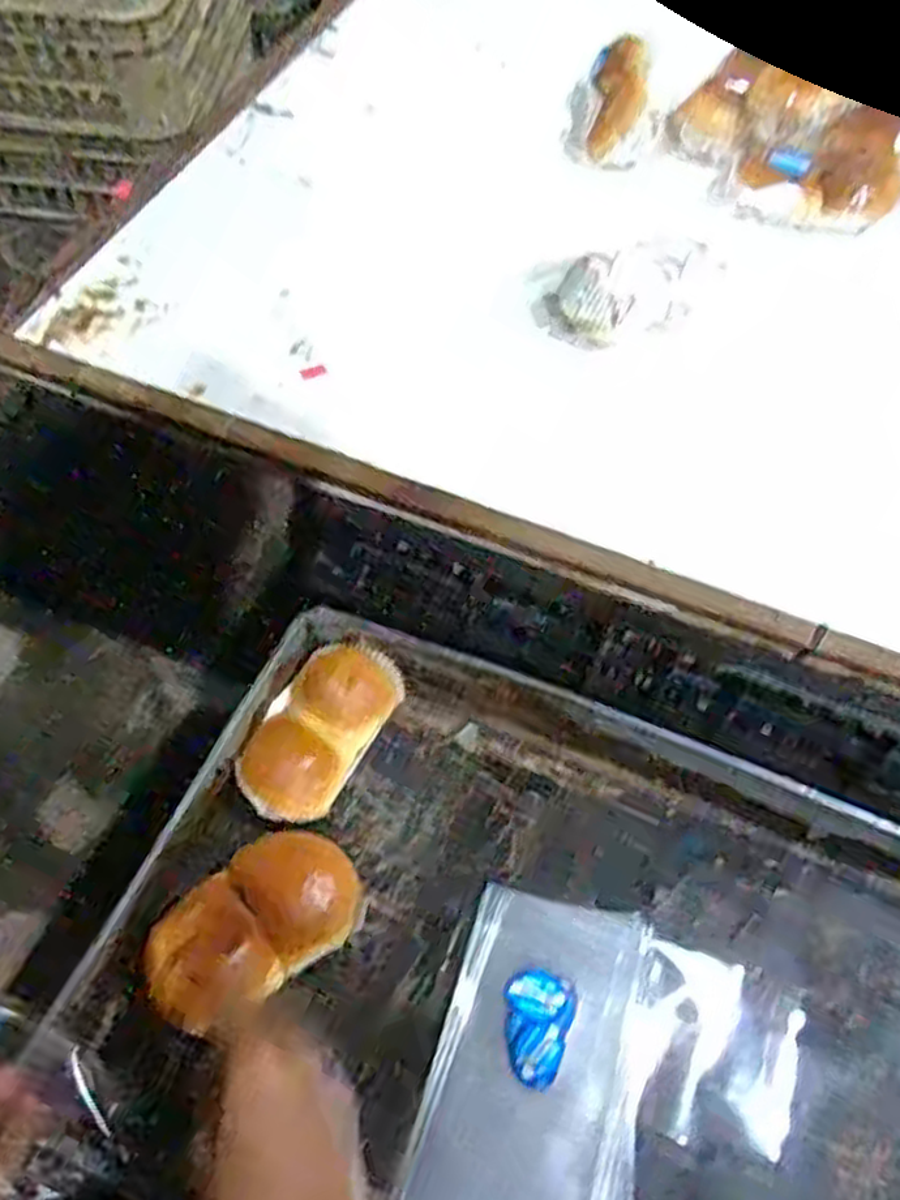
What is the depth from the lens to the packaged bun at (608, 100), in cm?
84.6
